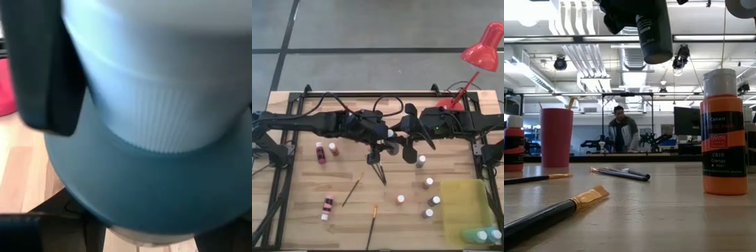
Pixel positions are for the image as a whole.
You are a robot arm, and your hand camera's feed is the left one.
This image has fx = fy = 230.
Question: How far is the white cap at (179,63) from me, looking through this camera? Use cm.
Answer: About 3.9 cm.

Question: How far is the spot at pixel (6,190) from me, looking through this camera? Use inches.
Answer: About 14.2 in.

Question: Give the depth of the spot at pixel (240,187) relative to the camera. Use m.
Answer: About 0.062 m.

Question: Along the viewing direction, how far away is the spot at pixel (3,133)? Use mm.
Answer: About 423 mm.

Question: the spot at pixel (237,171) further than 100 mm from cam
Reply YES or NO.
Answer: NO.

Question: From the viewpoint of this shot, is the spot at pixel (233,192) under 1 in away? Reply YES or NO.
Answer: NO.

